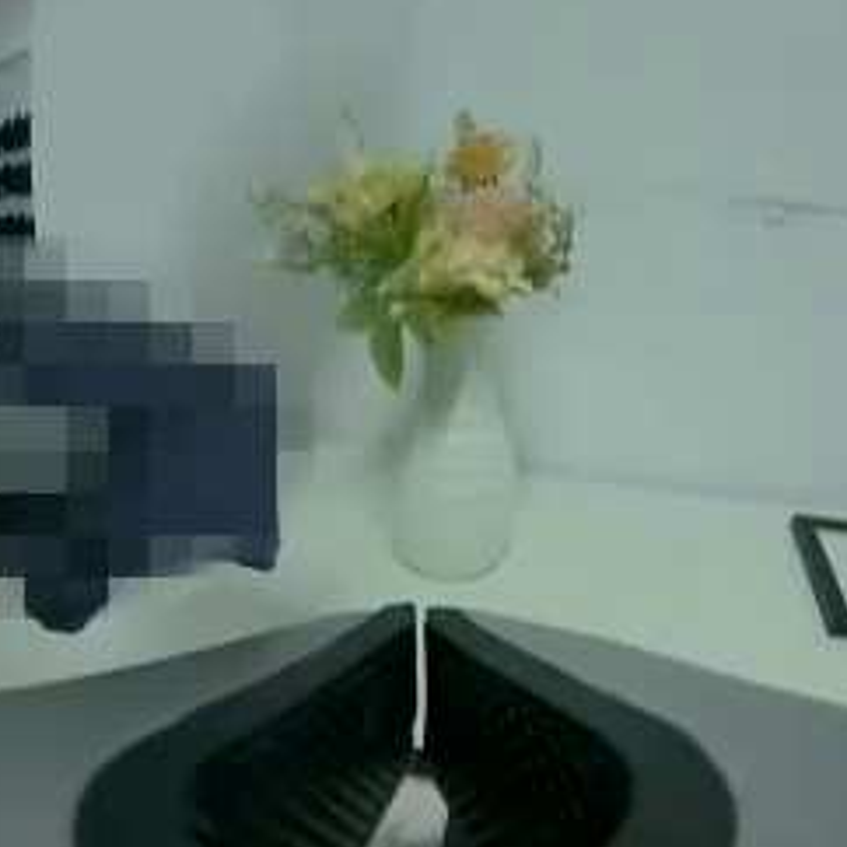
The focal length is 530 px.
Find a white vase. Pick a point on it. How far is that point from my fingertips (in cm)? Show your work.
Where the fingertips would meet: at (390, 605), depth ≈ 10.7 cm
White vase: at (456, 498), depth ≈ 35.8 cm
Ahead = object depth - fingertip depth = 35.8 - 10.7 = 25.1 cm
Right of the fingertips ≈ 3.0 cm
Down from the fingertips ≈ 4.5 cm
Straight-line distance = √(ahead² + right² + down²) = √(25.1² + 3.0² + 4.5²) = 25.7 cm
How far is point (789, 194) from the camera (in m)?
0.413
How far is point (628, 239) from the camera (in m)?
0.469
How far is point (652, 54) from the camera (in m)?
0.423
